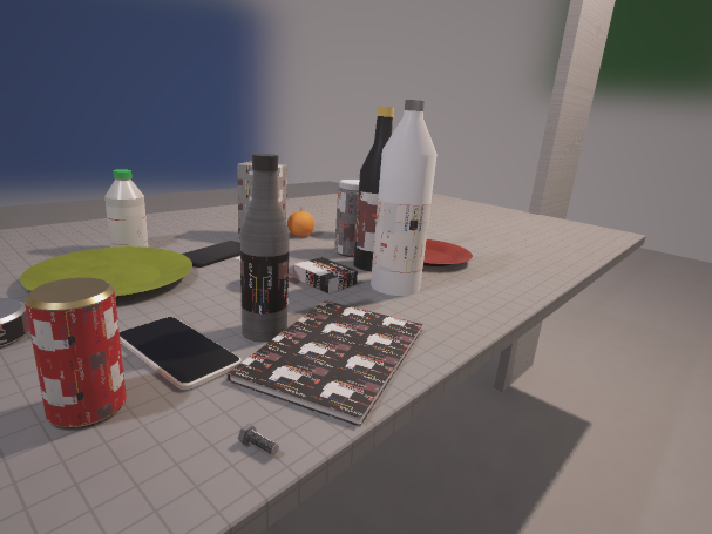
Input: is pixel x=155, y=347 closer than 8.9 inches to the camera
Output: no
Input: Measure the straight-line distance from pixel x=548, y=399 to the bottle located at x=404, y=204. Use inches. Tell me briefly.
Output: Around 54.9 inches, point to point.
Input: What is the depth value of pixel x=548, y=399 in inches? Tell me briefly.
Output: 68.5 inches.
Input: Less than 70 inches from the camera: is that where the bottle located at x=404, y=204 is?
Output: yes
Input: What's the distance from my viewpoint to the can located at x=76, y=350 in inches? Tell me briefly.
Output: It's roughly 14.6 inches from the lens.
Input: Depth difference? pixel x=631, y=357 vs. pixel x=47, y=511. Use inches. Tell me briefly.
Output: Estimated 70.8 inches.
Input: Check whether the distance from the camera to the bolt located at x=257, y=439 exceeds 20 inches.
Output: no
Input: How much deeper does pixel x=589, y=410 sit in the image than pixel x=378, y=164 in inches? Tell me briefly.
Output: Depth difference is 35.5 inches.
